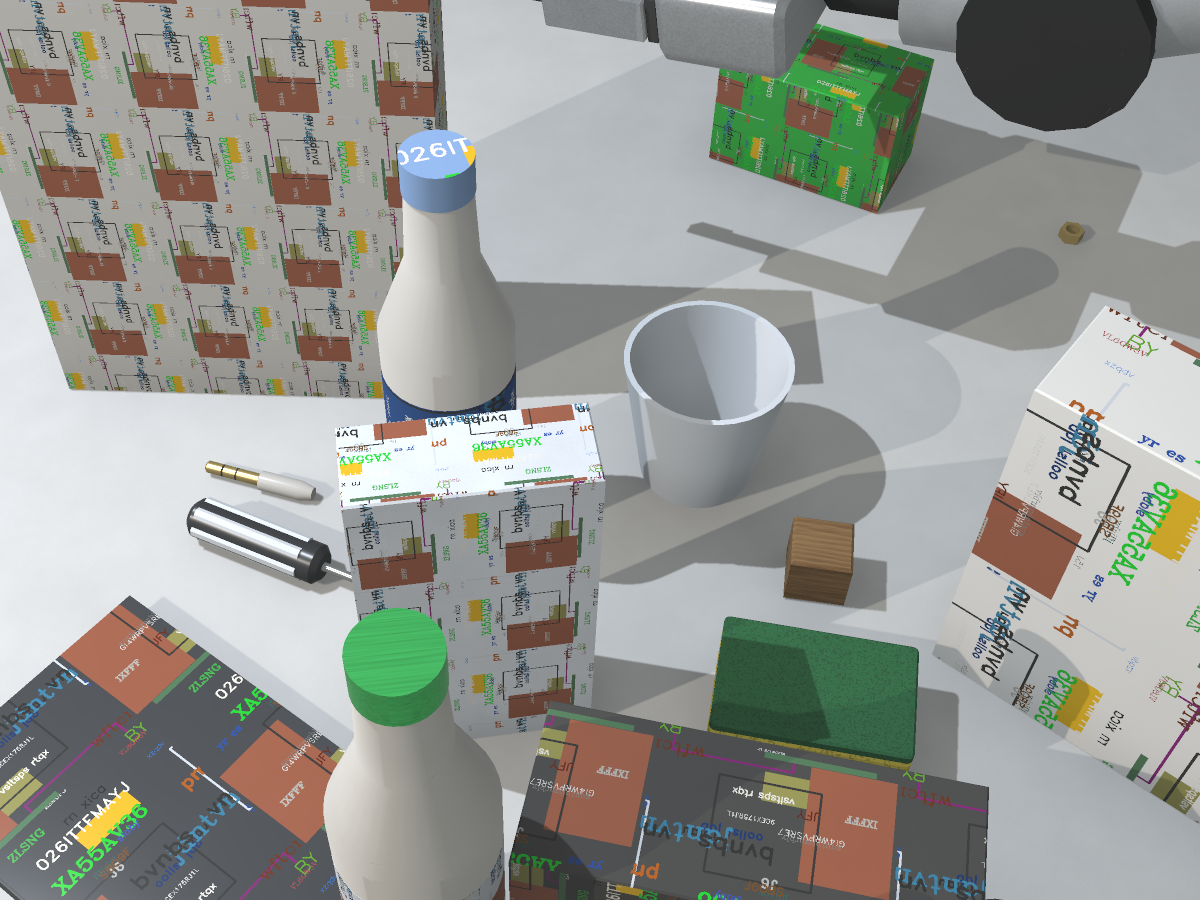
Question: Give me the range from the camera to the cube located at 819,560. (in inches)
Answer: Looks like 27.7 inches.

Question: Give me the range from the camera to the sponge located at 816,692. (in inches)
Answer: Looks like 25.7 inches.

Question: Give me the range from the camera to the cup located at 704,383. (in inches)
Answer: Looks like 30.5 inches.

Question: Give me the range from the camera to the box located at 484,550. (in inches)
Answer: Looks like 22.1 inches.

